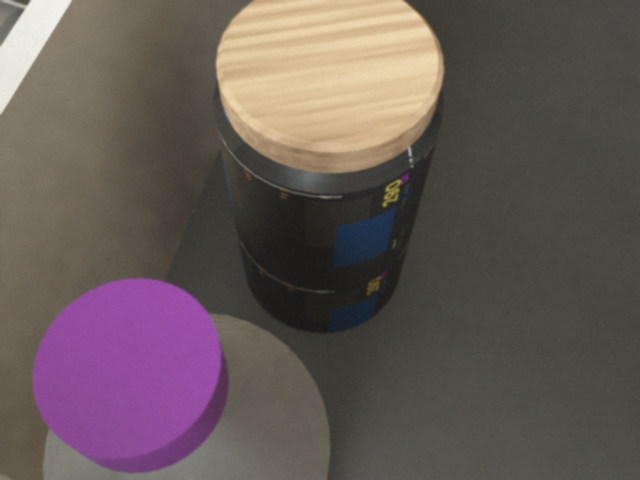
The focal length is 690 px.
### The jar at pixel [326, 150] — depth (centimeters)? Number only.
20.4

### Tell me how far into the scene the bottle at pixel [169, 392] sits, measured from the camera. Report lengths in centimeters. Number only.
11.0

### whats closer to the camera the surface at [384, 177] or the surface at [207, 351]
surface at [207, 351]

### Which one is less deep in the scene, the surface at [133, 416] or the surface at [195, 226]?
surface at [133, 416]

